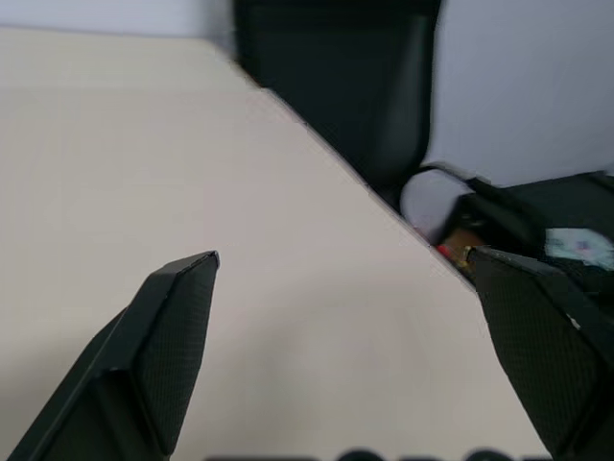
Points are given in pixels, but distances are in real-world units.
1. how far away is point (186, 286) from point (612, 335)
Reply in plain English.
Roughly 0.078 m in a straight line.
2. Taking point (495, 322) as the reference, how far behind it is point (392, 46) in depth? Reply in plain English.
By about 0.697 m.
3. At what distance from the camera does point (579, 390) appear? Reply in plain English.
That's 0.063 m.
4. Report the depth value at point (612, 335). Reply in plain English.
0.062 m.
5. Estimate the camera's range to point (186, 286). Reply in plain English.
0.079 m.
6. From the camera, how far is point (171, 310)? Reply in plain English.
About 0.071 m from the camera.
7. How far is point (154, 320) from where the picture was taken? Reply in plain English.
About 0.066 m.
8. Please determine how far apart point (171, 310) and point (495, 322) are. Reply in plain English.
0.074 m or so.
